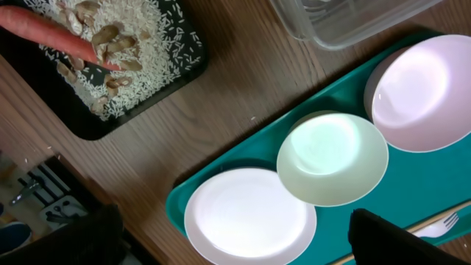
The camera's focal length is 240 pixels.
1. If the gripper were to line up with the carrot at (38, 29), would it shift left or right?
left
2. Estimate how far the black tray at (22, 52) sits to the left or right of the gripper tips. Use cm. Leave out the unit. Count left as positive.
+24.6
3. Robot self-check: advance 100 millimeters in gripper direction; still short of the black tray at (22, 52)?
Yep
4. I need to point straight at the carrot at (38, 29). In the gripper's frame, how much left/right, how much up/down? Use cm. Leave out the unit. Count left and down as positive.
[+21.0, -6.0]
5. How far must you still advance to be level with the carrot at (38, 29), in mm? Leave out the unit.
202
